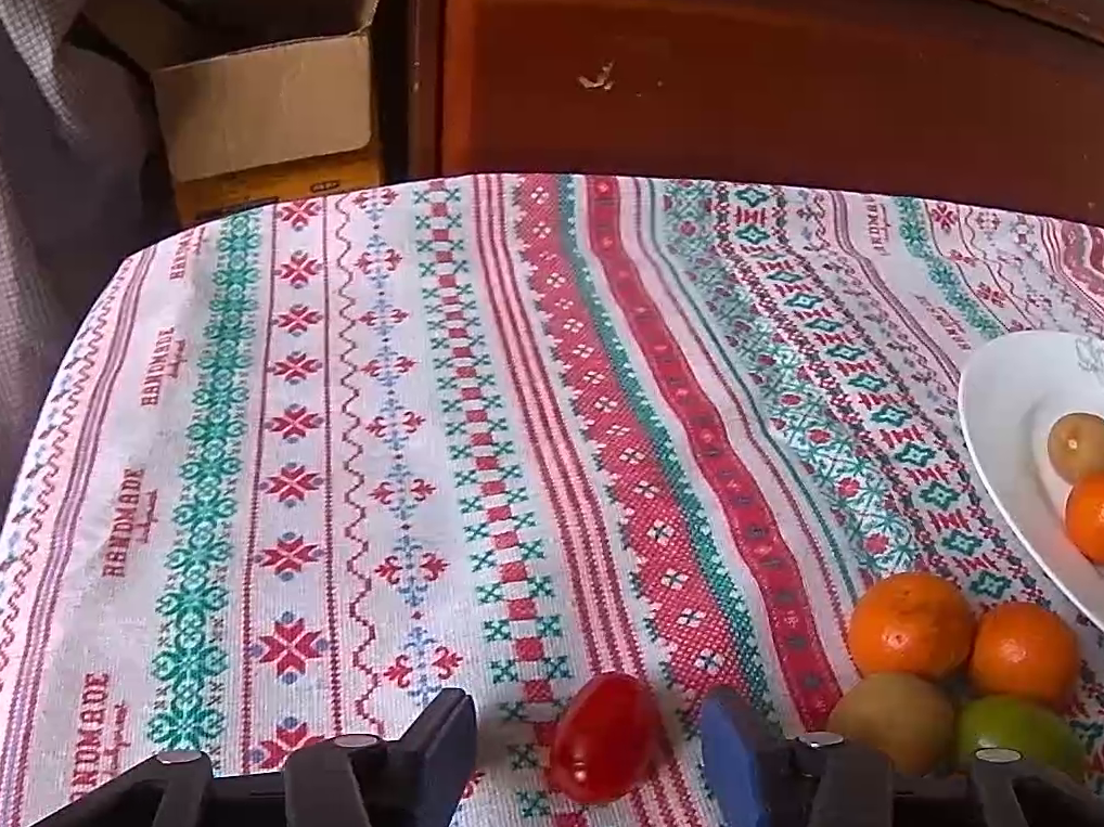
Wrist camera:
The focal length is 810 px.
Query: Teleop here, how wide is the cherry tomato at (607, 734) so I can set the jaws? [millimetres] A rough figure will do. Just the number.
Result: 22
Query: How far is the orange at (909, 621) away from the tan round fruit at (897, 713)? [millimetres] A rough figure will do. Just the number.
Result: 26
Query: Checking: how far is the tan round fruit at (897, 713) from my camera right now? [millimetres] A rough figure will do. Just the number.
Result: 164
